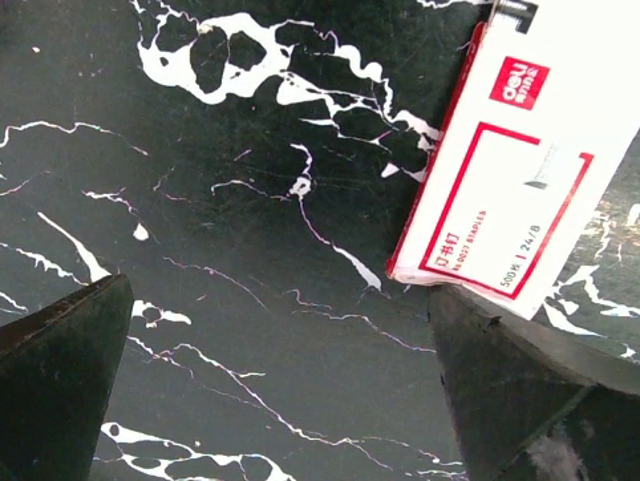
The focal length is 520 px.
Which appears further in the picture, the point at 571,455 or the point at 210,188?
the point at 210,188

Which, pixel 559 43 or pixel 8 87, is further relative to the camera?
pixel 8 87

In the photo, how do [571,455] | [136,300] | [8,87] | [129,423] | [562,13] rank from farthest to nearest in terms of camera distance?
[129,423], [136,300], [8,87], [562,13], [571,455]

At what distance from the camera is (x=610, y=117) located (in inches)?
4.61

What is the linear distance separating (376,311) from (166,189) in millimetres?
76

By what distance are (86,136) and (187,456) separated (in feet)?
0.439

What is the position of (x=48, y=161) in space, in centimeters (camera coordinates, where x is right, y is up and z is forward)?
(-8.9, 2.6, 16.2)

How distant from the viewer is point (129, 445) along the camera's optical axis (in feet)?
0.706

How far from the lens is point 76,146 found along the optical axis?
158 mm

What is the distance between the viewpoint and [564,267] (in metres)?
0.145

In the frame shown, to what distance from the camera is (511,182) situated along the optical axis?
0.127 meters

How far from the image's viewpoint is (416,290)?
0.157 m

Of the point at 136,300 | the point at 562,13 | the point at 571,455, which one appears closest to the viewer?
the point at 571,455

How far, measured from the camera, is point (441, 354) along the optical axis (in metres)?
0.142

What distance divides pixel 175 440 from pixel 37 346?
132 millimetres

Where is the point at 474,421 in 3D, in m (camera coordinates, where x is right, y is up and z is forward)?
(0.034, -0.040, 0.118)

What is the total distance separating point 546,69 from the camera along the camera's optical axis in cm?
11.5

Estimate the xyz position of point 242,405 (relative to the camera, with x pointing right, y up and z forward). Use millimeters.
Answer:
(-29, -61, 192)

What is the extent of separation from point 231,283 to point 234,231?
0.063ft

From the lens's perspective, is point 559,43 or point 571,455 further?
point 559,43

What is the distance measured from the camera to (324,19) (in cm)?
12.9

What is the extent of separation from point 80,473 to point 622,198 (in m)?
0.145

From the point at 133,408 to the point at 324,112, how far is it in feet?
0.469
